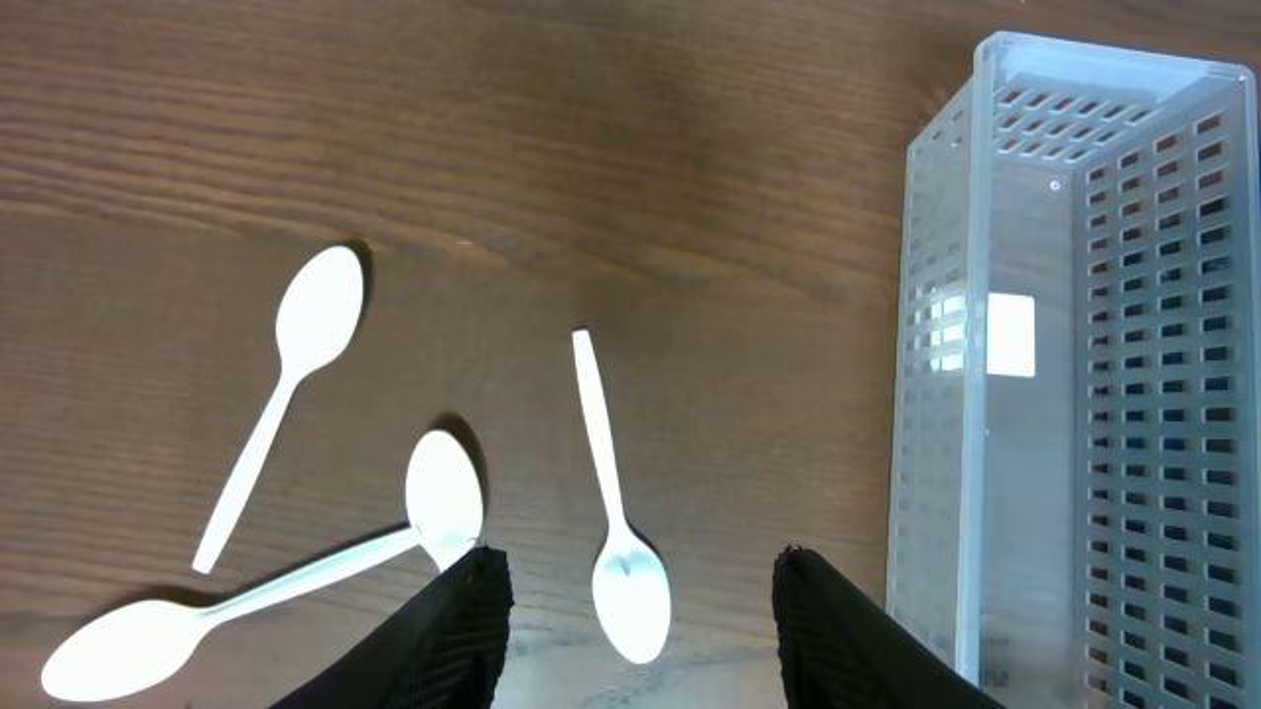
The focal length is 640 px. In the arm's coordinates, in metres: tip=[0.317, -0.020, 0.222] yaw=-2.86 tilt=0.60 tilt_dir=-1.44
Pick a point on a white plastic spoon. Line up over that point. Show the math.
White plastic spoon: at (132, 646)
Where the gripper would land: (583, 485)
Gap right in the picture ≈ -0.208 m
Gap up in the picture ≈ -0.076 m
Picture right, in the arm's axes = (cos(yaw), sin(yaw)) = (cos(-2.86), sin(-2.86)) = (-0.961, -0.278)
Picture up, in the arm's axes = (-sin(yaw), cos(yaw)) = (0.278, -0.961)
Move = gap right * picture right + gap up * picture up = -0.208 * (-0.961, -0.278) + (-0.076) * (0.278, -0.961) = (0.179, 0.131) m
New position = tip + move = (0.317, -0.020) + (0.179, 0.131) = (0.496, 0.111) m
Length of the move = sqrt(0.179^2 + 0.131^2) = 0.222 m
Lined up before the move (within 0.02 m)? 0.222 >= 0.02, so no
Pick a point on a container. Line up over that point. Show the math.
Container: at (1074, 583)
Where the gripper would land: (583, 485)
Gap right in the picture ≈ 0.263 m
Gap up in the picture ≈ -0.050 m
Picture right, in the arm's axes = (cos(yaw), sin(yaw)) = (cos(-2.86), sin(-2.86)) = (-0.961, -0.278)
Picture up, in the arm's axes = (-sin(yaw), cos(yaw)) = (0.278, -0.961)
Move = gap right * picture right + gap up * picture up = 0.263 * (-0.961, -0.278) + (-0.050) * (0.278, -0.961) = (-0.267, -0.025) m
New position = tip + move = (0.317, -0.020) + (-0.267, -0.025) = (0.050, -0.045) m
Length of the move = sqrt((-0.267)^2 + (-0.025)^2) = 0.268 m
Lined up before the move (within 0.02 m)? 0.268 >= 0.02, so no
